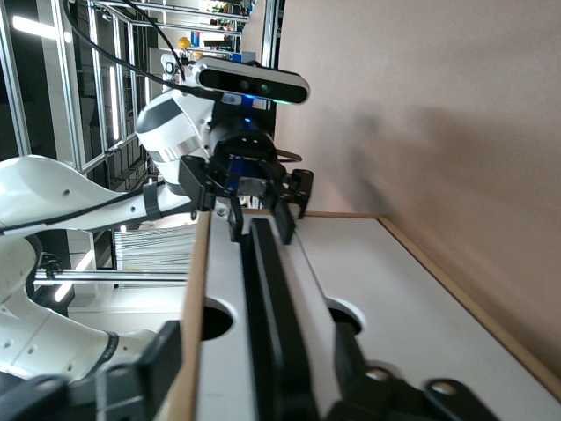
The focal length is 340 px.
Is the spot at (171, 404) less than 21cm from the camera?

Yes.

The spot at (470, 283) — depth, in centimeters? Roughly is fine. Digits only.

25

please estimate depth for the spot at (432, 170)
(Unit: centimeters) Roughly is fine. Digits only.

30

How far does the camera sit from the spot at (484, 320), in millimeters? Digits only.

208

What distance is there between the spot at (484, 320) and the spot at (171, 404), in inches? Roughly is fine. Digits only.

7

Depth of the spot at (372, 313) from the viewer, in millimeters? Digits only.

205

